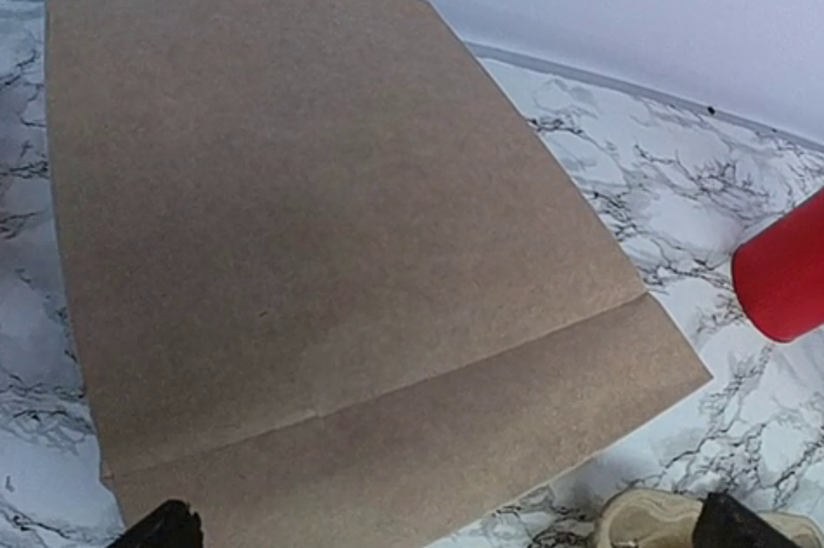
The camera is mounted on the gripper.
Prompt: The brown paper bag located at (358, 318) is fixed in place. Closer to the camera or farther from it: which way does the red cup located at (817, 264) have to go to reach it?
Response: closer

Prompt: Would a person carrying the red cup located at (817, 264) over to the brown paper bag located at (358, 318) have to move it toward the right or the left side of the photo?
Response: left

